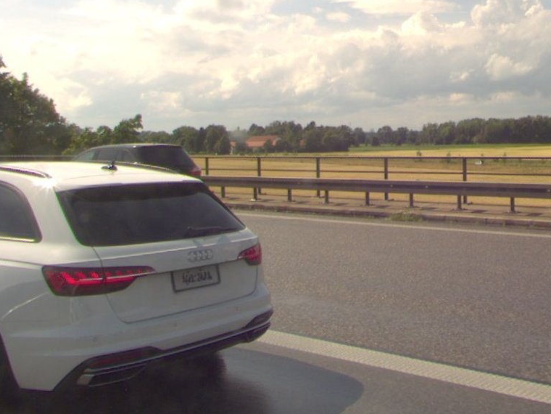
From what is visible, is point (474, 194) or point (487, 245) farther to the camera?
point (474, 194)

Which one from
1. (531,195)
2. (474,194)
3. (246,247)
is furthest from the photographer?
(474,194)

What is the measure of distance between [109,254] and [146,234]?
0.31 m

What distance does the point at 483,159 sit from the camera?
635 inches

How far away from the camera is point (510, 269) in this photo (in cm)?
861

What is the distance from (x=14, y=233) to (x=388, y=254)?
6425mm

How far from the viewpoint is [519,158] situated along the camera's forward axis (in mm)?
15393

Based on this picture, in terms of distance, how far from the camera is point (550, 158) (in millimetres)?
14869

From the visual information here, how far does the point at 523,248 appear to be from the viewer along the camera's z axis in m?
10.4

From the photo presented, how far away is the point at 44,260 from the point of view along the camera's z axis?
426 centimetres

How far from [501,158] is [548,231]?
3.47 m

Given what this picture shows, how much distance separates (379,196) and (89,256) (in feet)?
48.0

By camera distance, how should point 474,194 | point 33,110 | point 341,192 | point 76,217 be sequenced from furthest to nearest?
point 33,110 > point 341,192 > point 474,194 > point 76,217

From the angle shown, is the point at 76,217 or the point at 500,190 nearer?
the point at 76,217

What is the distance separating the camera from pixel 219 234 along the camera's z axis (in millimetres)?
4561

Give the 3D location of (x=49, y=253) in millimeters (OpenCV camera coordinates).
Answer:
(-1231, 236, 4315)

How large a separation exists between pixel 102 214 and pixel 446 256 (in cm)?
641

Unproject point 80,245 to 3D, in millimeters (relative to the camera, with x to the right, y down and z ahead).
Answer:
(-1046, 196, 4219)

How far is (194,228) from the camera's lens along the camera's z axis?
447 cm

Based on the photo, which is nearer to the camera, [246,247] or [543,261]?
[246,247]

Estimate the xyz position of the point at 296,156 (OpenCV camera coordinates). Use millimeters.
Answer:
(652, -1380, 20410)

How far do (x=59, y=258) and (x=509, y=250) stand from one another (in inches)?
300

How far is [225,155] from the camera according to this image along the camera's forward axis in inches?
890
